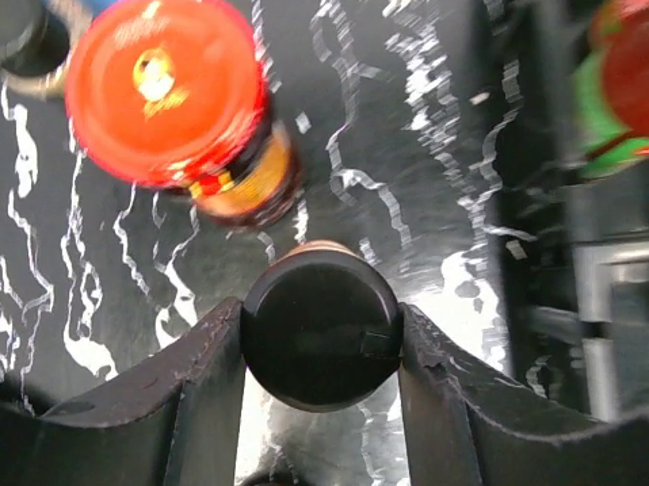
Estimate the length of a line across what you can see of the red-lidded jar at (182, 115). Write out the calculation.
Real span: about 6.2 cm
Edge pixels: (87, 150), (265, 85)
Span in pixels = sqrt((265 - 87)^2 + (150 - 85)^2) = 189 px
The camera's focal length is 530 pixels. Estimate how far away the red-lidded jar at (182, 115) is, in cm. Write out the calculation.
Distance = focal length * real span / span in pixels = 530 * 6.2 / 189 = 17.4 cm
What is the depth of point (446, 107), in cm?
30.3
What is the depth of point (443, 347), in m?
0.110
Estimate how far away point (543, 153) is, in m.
0.243
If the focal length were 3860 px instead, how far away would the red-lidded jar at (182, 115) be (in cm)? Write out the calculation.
Distance = focal length * real span / span in pixels = 3860 * 6.2 / 189 = 126.6 cm
